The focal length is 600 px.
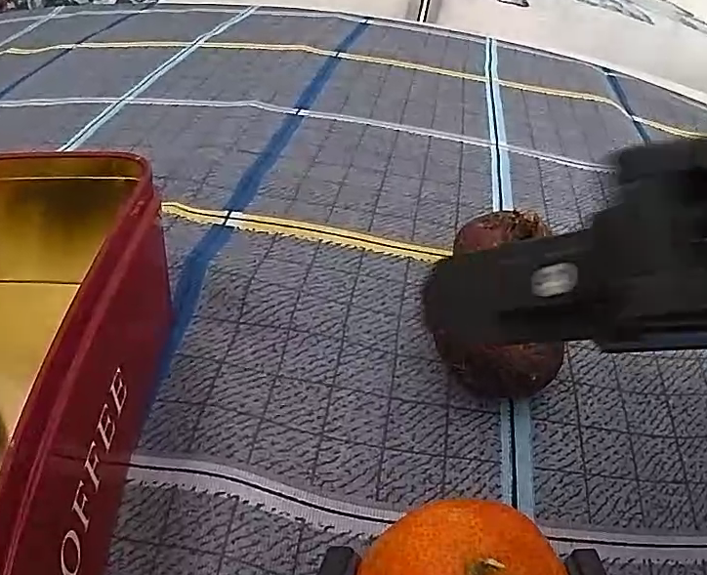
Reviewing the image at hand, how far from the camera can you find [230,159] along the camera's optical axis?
263 mm

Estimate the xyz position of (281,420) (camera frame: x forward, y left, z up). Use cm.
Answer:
(15.4, 1.9, -3.4)

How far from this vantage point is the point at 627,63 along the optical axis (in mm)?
611

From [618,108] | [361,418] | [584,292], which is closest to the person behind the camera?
[584,292]

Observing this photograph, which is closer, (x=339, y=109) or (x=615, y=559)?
(x=615, y=559)

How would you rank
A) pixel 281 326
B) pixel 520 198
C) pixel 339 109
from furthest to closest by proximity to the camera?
1. pixel 339 109
2. pixel 520 198
3. pixel 281 326

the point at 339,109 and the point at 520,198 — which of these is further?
the point at 339,109

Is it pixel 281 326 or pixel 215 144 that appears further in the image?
pixel 215 144

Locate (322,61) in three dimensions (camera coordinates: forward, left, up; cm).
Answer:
(37.8, 2.5, 14.9)

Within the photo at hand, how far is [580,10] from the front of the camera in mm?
586

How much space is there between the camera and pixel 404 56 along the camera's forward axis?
407mm

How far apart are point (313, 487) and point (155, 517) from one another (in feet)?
0.13

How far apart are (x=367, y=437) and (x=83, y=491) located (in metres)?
0.07

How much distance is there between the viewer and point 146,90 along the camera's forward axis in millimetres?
327

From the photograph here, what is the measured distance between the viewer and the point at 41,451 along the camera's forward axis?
0.09 m

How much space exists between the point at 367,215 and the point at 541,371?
10.4 centimetres

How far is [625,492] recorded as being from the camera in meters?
0.14

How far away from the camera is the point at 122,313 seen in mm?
133

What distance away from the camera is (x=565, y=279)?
0.10m

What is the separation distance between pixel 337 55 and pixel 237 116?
12.5 cm

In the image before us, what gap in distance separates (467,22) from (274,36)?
285 millimetres

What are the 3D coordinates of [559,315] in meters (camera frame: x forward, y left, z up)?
(0.099, -0.035, -0.004)

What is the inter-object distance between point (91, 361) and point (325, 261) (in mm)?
106
